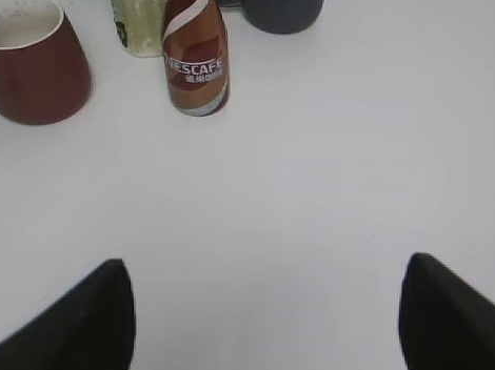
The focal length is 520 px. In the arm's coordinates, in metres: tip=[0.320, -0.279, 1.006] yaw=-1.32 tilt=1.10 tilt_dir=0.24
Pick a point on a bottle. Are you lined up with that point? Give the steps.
Bottle: pixel (195, 33)
Going straight down, the gripper lands: below the image
Gap right in the image ≈ -0.051 m
Gap up in the image ≈ 0.296 m
Image right, in the arm's axes = (cos(yaw), sin(yaw)) = (cos(-1.32), sin(-1.32)) = (0.248, -0.969)
Image up, in the arm's axes = (-sin(yaw), cos(yaw)) = (0.969, 0.248)
Move = gap right · image right + gap up · image up = -0.051 · (0.248, -0.969) + 0.296 · (0.969, 0.248) = (0.274, 0.123) m
Target = tip + move = (0.320, -0.279) + (0.274, 0.123) = (0.594, -0.156) m
Distance to move = √(0.274² + 0.123²) = 0.300 m
Lined up (within 0.02 m)? 0.300 ≥ 0.02, so no
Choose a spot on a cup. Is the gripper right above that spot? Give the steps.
Cup: pixel (40, 83)
Going straight down, the gripper lands: below the image
Gap right in the image ≈ -0.177 m
Gap up in the image ≈ 0.279 m
Image right, in the arm's axes = (cos(yaw), sin(yaw)) = (cos(-1.32), sin(-1.32)) = (0.248, -0.969)
Image up, in the arm's axes = (-sin(yaw), cos(yaw)) = (0.969, 0.248)
Move = gap right · image right + gap up · image up = -0.177 · (0.248, -0.969) + 0.279 · (0.969, 0.248) = (0.226, 0.241) m
Target = tip + move = (0.320, -0.279) + (0.226, 0.241) = (0.546, -0.038) m
Distance to move = √(0.226² + 0.241²) = 0.330 m
Lined up (within 0.02 m)? 0.330 ≥ 0.02, so no
